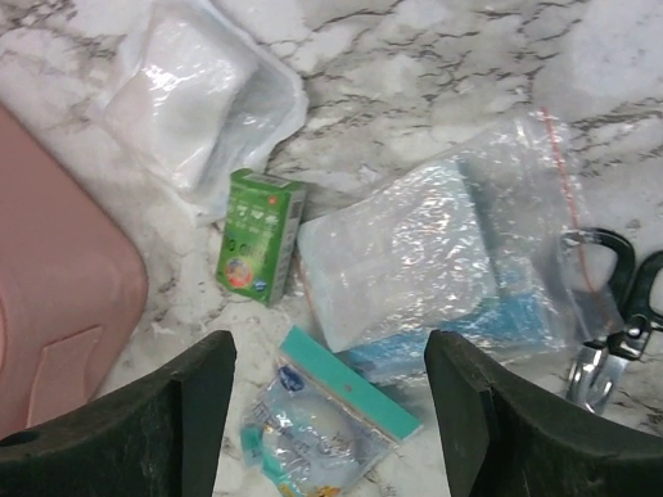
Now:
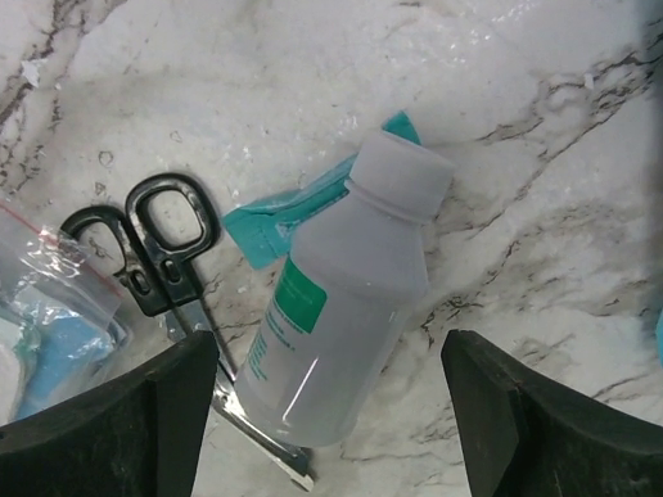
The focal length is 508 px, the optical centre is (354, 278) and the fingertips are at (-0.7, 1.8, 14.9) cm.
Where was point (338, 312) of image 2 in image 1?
out of view
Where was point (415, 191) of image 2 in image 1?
out of view
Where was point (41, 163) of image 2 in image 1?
[605, 172]
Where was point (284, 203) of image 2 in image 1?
out of view
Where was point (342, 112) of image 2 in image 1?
out of view
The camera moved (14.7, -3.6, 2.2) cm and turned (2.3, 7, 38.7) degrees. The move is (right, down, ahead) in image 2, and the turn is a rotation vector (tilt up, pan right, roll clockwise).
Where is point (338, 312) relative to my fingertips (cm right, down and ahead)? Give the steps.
Match in image 1: out of view, so can't triangulate
Depth by eye ≈ 14.6 cm
Right of the camera = (x − centre x) × depth ÷ focal length = (338 − 354) × 14.6 ÷ 508 = -0.5 cm
Down from the camera = (y − centre y) × depth ÷ focal length = (312 − 278) × 14.6 ÷ 508 = 1.0 cm
Offset = (right, down, depth) − fingertips = (-0.5, 1.0, 14.6) − (-0.7, 1.8, 14.9) = (0.2, -0.8, -0.3) cm
Between the fingers? yes
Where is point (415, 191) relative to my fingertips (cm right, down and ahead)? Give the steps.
Match in image 1: out of view, so can't triangulate
Depth by eye ≈ 14.5 cm
Right of the camera = (x − centre x) × depth ÷ focal length = (415 − 354) × 14.5 ÷ 508 = 1.7 cm
Down from the camera = (y − centre y) × depth ÷ focal length = (191 − 278) × 14.5 ÷ 508 = -2.5 cm
Offset = (right, down, depth) − fingertips = (1.7, -2.5, 14.5) − (-0.7, 1.8, 14.9) = (2.4, -4.3, -0.4) cm
Between the fingers? no
